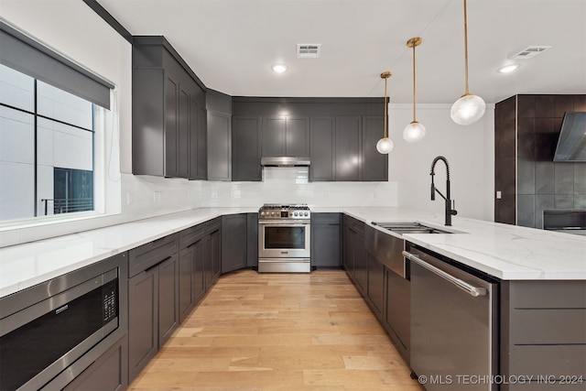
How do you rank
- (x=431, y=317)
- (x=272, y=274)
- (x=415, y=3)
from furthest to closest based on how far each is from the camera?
(x=272, y=274), (x=415, y=3), (x=431, y=317)

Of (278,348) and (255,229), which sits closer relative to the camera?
(278,348)

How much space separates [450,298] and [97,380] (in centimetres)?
179

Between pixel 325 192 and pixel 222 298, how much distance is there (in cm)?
232

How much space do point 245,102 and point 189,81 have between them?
1065mm

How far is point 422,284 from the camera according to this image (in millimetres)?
1479

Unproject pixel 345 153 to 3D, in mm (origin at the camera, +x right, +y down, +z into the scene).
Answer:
(836, -669, 4051)

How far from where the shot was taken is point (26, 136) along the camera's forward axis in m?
1.59

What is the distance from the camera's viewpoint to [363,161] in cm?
406

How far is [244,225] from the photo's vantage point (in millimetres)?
3729

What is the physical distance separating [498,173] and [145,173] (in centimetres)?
513

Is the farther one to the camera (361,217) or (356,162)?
(356,162)

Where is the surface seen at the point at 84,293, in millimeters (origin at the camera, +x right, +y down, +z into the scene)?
(-961, 452, 1177)

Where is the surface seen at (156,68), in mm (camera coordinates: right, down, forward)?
(-1286, -1196, 2396)

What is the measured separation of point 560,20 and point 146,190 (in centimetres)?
408

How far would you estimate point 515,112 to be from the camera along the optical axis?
3.90 m

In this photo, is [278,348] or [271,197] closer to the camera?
[278,348]

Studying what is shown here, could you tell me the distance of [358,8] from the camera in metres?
2.00

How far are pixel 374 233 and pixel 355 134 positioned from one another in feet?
7.16

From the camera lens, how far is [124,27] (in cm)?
225

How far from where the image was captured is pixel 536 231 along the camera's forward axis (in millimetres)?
1726

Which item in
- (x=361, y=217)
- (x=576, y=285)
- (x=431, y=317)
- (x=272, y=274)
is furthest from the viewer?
(x=272, y=274)

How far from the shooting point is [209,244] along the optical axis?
2.99 meters
